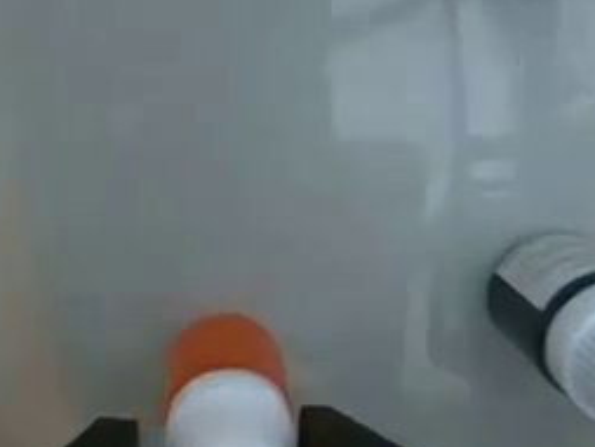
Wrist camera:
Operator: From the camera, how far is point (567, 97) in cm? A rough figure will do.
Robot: About 13 cm
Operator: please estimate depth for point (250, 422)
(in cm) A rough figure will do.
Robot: About 10 cm
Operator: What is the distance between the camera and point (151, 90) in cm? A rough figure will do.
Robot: About 12 cm
